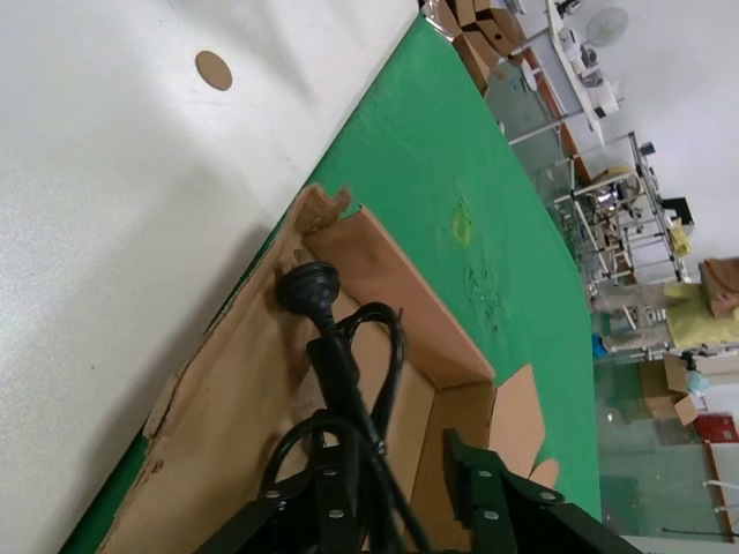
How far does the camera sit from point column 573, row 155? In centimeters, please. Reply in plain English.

Point column 573, row 155 is at a depth of 472.8 centimeters.

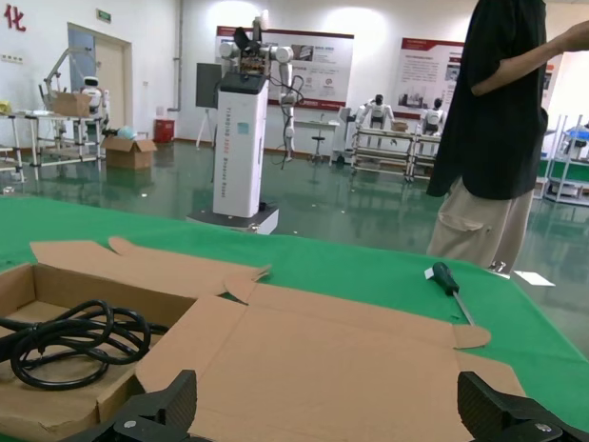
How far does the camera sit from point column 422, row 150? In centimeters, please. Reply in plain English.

Point column 422, row 150 is at a depth of 580.6 centimeters.

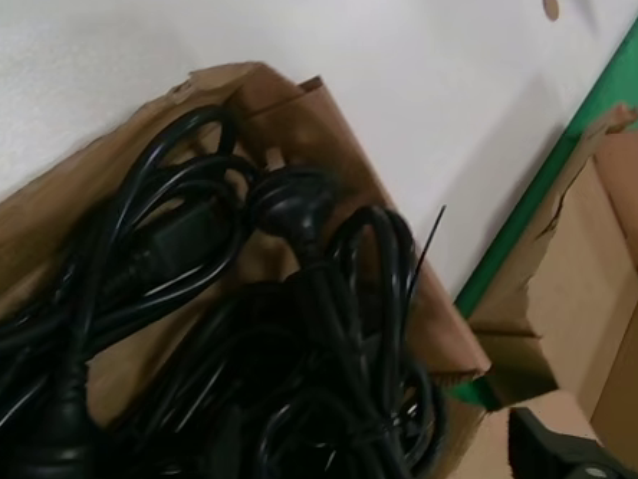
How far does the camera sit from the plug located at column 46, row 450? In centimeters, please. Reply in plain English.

The plug located at column 46, row 450 is at a depth of 17.4 centimeters.

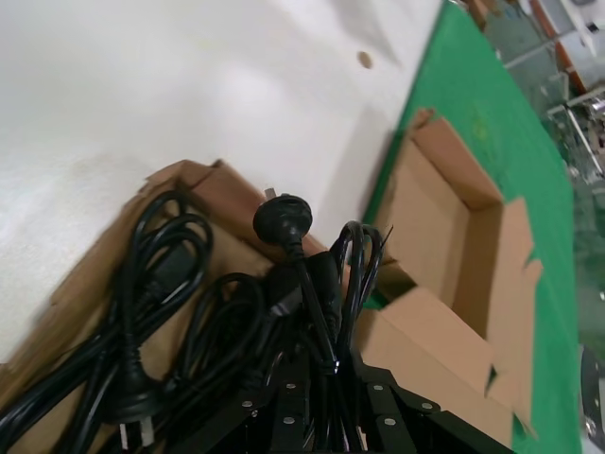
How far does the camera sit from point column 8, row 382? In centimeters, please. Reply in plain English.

Point column 8, row 382 is at a depth of 18.7 centimeters.

